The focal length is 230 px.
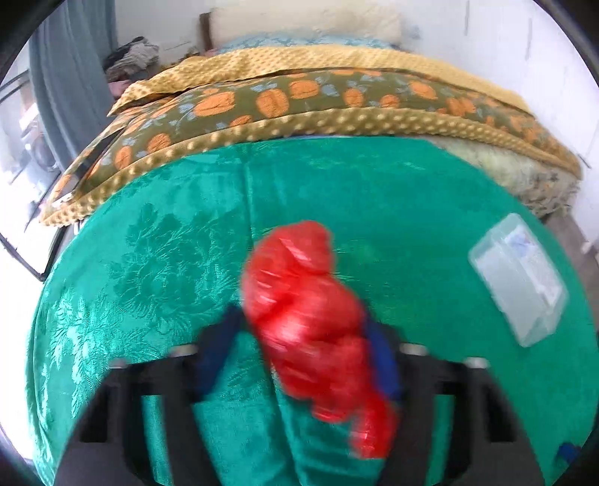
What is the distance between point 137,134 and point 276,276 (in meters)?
0.27

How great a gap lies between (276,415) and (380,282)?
95 millimetres

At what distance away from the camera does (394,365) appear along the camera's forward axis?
0.07 metres

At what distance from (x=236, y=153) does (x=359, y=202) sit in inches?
5.02

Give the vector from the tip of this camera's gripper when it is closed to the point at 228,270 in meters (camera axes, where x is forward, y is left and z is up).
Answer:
(0.007, 0.044, 0.022)

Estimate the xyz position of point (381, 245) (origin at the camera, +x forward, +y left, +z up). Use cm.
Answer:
(14.7, -5.5, 0.3)

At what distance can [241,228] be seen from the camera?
156mm

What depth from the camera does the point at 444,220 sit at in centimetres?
15.9

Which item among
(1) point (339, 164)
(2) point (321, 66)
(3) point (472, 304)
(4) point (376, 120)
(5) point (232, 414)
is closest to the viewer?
(5) point (232, 414)

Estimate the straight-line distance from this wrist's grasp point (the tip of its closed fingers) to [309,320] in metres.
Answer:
0.04

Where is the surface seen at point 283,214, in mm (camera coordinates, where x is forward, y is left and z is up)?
(163, 11, 26)

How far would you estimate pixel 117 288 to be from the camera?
0.13m

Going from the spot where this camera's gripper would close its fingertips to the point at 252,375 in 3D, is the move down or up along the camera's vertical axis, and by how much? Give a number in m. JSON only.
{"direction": "down", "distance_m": 0.029}

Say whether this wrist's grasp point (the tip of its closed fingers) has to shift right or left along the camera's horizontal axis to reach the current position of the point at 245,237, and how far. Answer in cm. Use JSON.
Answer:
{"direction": "left", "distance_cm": 3.6}

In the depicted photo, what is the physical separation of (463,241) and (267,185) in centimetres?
16.4

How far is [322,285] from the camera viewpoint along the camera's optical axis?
0.306ft

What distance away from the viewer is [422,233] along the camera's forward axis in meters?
0.15

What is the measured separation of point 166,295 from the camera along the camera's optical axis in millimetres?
129

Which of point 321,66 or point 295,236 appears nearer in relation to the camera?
point 295,236

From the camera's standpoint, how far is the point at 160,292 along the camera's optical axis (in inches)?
5.12

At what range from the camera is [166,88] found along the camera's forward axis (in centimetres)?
39.7

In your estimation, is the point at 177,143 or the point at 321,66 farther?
the point at 321,66

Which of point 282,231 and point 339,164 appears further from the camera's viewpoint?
point 339,164

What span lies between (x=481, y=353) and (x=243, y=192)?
20.8 cm

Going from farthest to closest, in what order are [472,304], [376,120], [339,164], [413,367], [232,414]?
[376,120] > [339,164] > [472,304] > [232,414] > [413,367]

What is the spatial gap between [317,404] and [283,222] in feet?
0.38

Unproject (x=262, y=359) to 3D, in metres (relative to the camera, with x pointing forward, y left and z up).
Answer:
(0.107, 0.018, -0.056)
